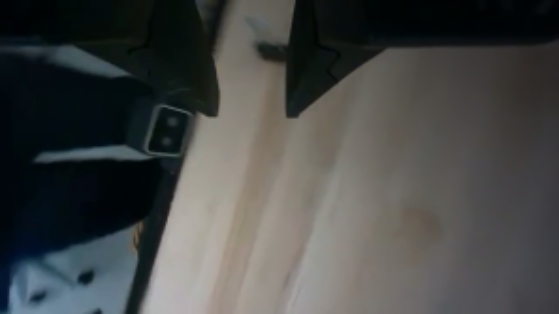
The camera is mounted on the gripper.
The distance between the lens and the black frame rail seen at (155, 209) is thirty centimetres.
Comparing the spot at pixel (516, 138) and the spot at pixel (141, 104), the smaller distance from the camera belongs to the spot at pixel (516, 138).
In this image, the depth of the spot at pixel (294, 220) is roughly twenty-five centimetres.
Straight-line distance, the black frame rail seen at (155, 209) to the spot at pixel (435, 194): twenty-seven centimetres.
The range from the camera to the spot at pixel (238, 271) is twenty-seven centimetres.
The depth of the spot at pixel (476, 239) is twenty-one centimetres.
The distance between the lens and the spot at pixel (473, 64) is twenty-one centimetres.
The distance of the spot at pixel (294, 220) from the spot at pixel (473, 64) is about nineteen centimetres.
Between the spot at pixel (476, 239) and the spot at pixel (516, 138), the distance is eight centimetres.
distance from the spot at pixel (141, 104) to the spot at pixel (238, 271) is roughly eighteen centimetres
